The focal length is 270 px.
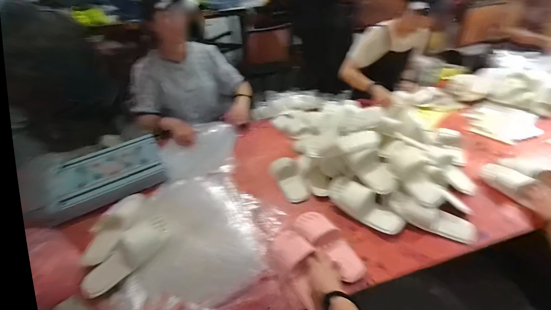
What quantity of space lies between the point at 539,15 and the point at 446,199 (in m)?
1.673

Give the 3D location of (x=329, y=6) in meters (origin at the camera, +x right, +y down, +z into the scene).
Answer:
(0.368, -1.011, 1.812)

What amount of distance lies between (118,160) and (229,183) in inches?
20.08

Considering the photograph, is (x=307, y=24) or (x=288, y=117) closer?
(x=288, y=117)

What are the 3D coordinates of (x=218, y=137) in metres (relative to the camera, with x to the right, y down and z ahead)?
(-0.253, -0.076, 1.182)

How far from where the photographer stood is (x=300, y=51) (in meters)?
1.975

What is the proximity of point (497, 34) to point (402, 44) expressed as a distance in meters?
0.933

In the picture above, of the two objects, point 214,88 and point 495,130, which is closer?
point 495,130

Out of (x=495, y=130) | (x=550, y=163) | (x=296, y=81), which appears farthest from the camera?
(x=296, y=81)

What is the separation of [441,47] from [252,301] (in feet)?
6.629

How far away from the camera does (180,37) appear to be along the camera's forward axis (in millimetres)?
1182

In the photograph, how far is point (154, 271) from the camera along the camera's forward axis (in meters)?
0.724

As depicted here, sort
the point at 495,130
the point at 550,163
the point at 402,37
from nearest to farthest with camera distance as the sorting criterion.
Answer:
the point at 550,163, the point at 495,130, the point at 402,37

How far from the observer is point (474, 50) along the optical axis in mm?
1819

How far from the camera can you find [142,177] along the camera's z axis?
3.178 ft

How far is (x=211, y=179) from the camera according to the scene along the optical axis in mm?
951

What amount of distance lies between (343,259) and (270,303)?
22.0 cm

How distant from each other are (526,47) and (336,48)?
1.196 meters

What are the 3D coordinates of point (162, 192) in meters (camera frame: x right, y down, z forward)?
(-0.385, 0.127, 0.907)

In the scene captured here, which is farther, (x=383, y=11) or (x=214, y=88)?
(x=383, y=11)

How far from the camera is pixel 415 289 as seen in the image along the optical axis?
1035 mm

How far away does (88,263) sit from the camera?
28.46 inches

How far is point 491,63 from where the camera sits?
1477mm
